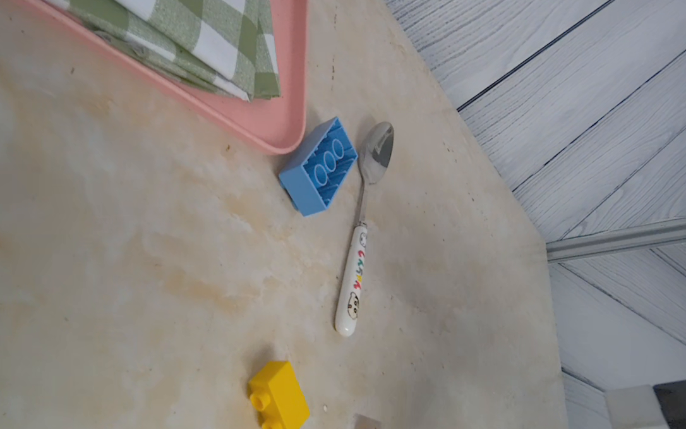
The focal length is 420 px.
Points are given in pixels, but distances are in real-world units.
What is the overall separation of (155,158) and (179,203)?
0.02 m

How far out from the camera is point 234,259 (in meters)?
0.23

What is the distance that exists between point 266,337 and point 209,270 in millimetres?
52

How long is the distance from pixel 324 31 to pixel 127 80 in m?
0.21

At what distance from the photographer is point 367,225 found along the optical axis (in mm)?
359

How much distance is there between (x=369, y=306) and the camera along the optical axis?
1.101 feet

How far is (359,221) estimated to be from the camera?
341 mm

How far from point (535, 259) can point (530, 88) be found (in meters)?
0.34

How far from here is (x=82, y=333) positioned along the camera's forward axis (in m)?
0.15

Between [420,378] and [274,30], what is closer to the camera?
[274,30]

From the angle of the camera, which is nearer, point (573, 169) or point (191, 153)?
point (191, 153)

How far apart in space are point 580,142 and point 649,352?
0.37 m

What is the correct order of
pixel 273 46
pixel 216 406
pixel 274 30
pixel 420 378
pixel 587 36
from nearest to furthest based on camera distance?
1. pixel 216 406
2. pixel 273 46
3. pixel 274 30
4. pixel 420 378
5. pixel 587 36

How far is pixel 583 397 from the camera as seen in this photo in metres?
0.82

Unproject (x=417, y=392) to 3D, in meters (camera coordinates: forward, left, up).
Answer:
(0.370, -0.058, -0.141)

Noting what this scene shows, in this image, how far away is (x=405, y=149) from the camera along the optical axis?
46.0cm

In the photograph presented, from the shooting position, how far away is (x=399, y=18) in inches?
21.11

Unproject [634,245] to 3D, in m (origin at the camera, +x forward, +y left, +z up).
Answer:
(0.875, -0.512, -0.054)

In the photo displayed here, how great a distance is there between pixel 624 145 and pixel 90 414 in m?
0.80

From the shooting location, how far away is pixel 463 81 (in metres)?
0.62

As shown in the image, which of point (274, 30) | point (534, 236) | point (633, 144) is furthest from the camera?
point (534, 236)

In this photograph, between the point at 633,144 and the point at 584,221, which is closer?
the point at 633,144

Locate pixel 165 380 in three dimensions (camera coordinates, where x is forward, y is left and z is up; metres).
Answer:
(0.175, 0.079, -0.069)
